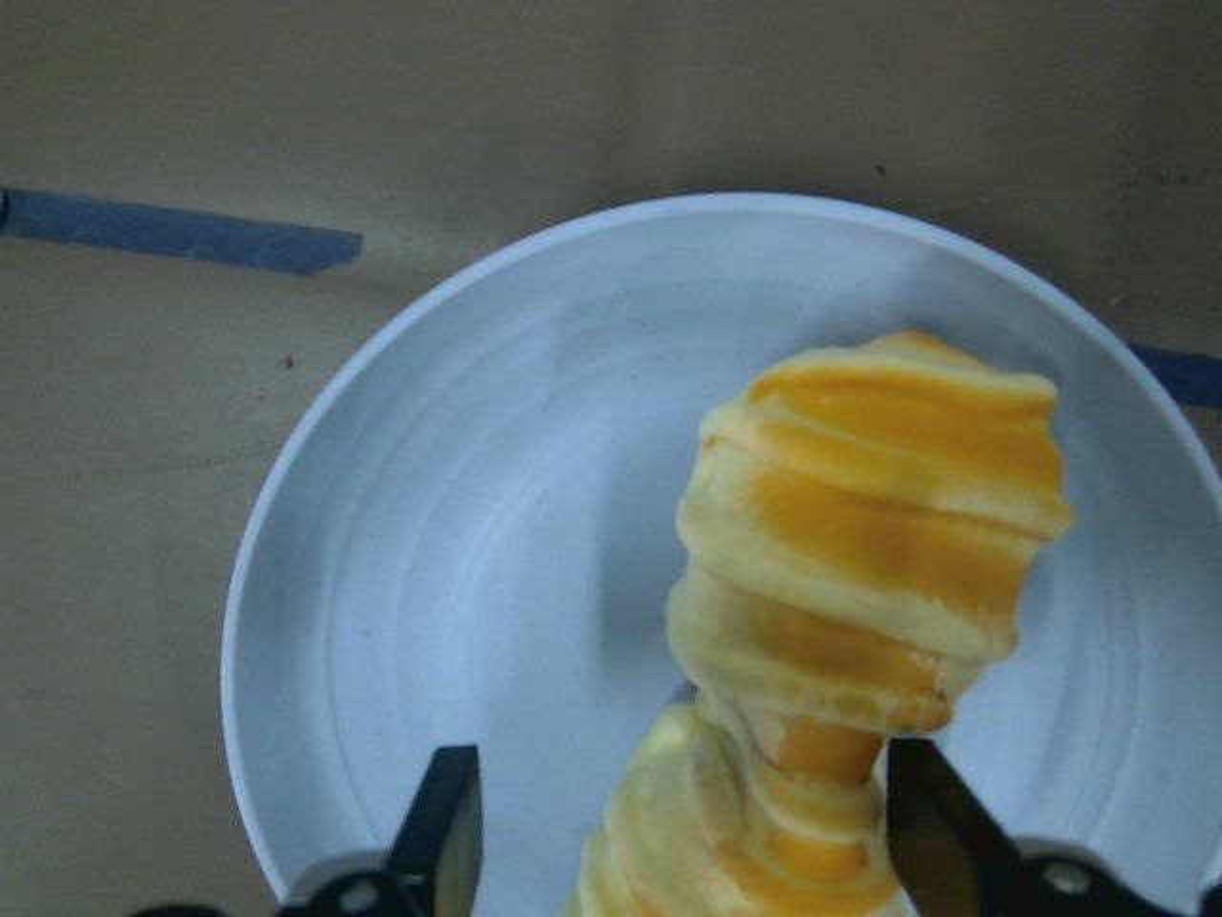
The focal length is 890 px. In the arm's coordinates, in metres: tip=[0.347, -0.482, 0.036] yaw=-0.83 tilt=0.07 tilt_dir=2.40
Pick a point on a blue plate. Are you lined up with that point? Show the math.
Blue plate: at (476, 575)
Going straight down, the gripper lands at: (680, 778)
Error right in the picture ≈ -0.044 m
Error up in the picture ≈ 0.029 m
Picture right, in the arm's axes = (cos(yaw), sin(yaw)) = (cos(-0.83), sin(-0.83)) = (0.675, -0.738)
Picture up, in the arm's axes = (-sin(yaw), cos(yaw)) = (0.738, 0.675)
Move = error right * picture right + error up * picture up = -0.044 * (0.675, -0.738) + 0.029 * (0.738, 0.675) = (-0.008, 0.052) m
New position = tip + move = (0.347, -0.482) + (-0.008, 0.052) = (0.339, -0.430) m
Length of the move = sqrt((-0.008)^2 + 0.052^2) = 0.053 m
Lined up (within 0.02 m)? 0.053 >= 0.02, so no
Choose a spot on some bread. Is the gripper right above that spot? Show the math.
Bread: at (862, 575)
Going straight down, the gripper lands at: (680, 778)
Error right in the picture ≈ 0.029 m
Error up in the picture ≈ 0.040 m
Picture right, in the arm's axes = (cos(yaw), sin(yaw)) = (cos(-0.83), sin(-0.83)) = (0.675, -0.738)
Picture up, in the arm's axes = (-sin(yaw), cos(yaw)) = (0.738, 0.675)
Move = error right * picture right + error up * picture up = 0.029 * (0.675, -0.738) + 0.040 * (0.738, 0.675) = (0.049, 0.006) m
New position = tip + move = (0.347, -0.482) + (0.049, 0.006) = (0.396, -0.476) m
Length of the move = sqrt(0.049^2 + 0.006^2) = 0.049 m
Lined up (within 0.02 m)? 0.049 >= 0.02, so no
